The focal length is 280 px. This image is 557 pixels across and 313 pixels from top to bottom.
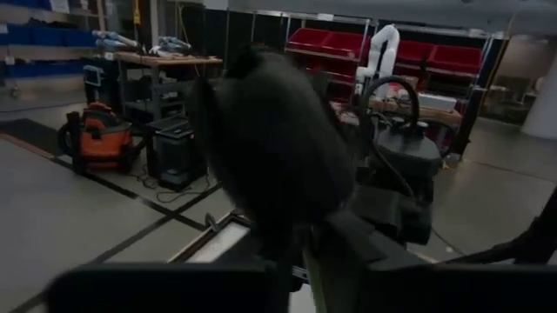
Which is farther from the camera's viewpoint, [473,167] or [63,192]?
[473,167]

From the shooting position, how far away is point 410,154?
0.257 metres

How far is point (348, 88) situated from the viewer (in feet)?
12.970

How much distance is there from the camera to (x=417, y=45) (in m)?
3.702

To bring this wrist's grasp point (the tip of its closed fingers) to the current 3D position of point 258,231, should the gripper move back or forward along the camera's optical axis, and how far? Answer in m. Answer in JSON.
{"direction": "back", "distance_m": 0.037}

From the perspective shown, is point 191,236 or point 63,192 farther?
point 63,192

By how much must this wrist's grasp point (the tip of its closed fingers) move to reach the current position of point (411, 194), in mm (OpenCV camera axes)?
(104, 12, 135)

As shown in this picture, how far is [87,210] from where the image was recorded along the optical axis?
2.196 meters

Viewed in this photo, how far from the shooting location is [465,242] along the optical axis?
2351 millimetres

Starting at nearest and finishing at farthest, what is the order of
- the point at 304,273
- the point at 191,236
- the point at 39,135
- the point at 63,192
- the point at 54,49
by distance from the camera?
1. the point at 304,273
2. the point at 191,236
3. the point at 63,192
4. the point at 39,135
5. the point at 54,49

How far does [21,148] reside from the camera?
9.935 feet

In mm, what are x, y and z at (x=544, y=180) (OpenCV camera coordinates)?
(3578, 289, 3778)

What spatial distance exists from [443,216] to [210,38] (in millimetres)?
4410

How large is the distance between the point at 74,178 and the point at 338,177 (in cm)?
318.6

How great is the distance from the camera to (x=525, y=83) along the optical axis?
191.59 inches

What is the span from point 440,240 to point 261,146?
106.95 inches

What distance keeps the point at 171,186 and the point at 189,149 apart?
388mm

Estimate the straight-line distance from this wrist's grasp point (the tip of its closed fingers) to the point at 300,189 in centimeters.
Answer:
3.6

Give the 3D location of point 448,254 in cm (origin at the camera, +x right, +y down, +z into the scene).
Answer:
(131.3, 74.4, 217.9)

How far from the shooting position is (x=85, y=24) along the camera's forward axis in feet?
15.253

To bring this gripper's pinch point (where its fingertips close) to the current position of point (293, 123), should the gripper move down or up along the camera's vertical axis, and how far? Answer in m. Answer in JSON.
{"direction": "up", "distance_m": 0.028}

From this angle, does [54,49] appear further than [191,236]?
Yes

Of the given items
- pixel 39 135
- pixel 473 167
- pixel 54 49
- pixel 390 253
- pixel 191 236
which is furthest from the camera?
pixel 54 49

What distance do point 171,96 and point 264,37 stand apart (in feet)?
6.041

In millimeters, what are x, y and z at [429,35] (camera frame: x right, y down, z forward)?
(2031, -1689, 3801)

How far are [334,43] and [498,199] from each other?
288.3cm

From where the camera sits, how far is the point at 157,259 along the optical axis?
1.817 m
